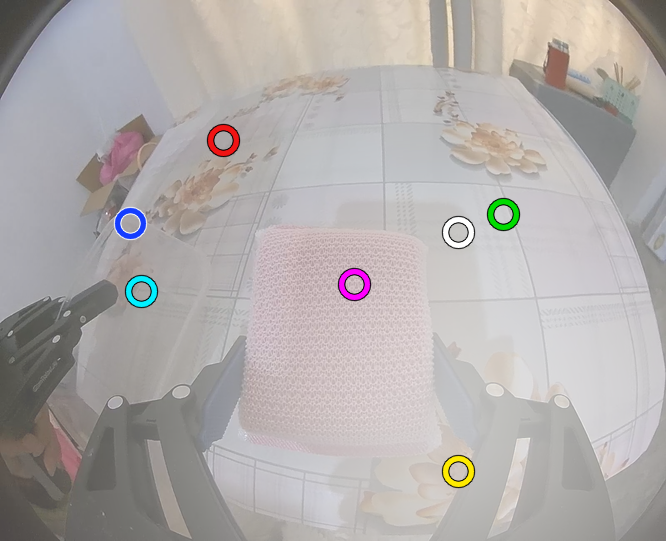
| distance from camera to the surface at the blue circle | 23.1 cm |
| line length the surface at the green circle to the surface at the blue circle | 37.9 cm |
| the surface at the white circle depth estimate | 14.7 cm |
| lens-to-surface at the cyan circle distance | 17.1 cm |
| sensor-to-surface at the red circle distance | 27.1 cm |
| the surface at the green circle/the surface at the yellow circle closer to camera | the surface at the yellow circle |
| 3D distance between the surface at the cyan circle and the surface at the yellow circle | 25.6 cm |
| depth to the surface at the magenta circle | 9.8 cm |
